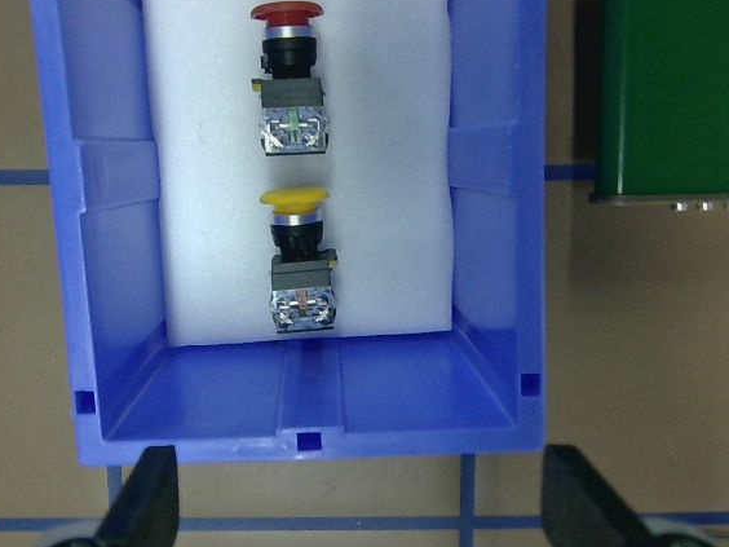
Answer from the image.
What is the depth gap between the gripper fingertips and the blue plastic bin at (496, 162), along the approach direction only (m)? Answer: approximately 0.110 meters
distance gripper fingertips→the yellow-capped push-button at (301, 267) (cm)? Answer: approximately 17.0 centimeters
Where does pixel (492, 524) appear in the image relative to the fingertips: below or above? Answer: below
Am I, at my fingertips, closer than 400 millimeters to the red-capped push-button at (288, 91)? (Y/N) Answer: Y
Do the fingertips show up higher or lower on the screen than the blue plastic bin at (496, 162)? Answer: lower
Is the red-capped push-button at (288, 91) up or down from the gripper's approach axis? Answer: up
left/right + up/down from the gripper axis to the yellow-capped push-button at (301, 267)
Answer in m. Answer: 0.023 meters to the left; 0.025 meters up
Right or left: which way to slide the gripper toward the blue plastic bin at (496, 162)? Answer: right
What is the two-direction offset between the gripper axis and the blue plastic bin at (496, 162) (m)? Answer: 0.064 meters to the right; 0.080 meters up
